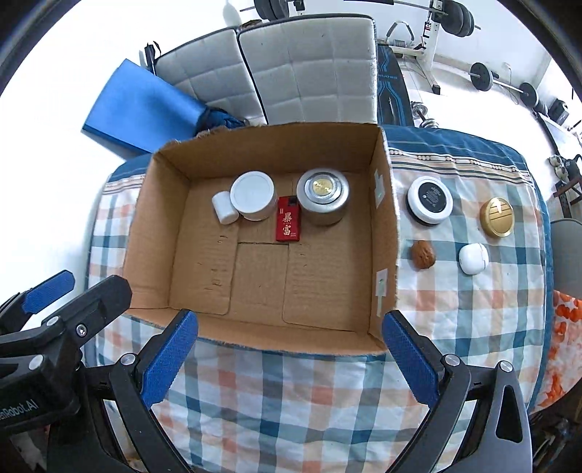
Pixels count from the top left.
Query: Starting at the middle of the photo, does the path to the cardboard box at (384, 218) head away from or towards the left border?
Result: away from
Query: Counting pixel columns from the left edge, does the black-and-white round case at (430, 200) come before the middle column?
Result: no
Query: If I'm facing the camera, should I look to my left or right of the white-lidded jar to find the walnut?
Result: left
